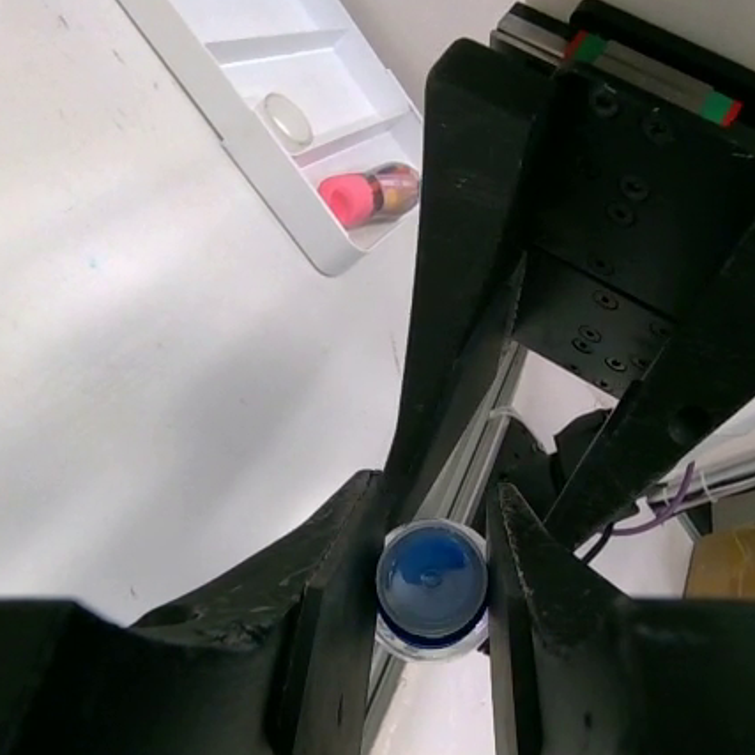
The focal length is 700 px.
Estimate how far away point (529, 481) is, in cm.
62.3
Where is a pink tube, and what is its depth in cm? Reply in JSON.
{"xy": [366, 191], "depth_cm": 59.6}
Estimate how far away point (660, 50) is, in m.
0.115
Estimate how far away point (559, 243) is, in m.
0.152
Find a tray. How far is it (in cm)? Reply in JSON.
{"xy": [230, 92], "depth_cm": 51.6}
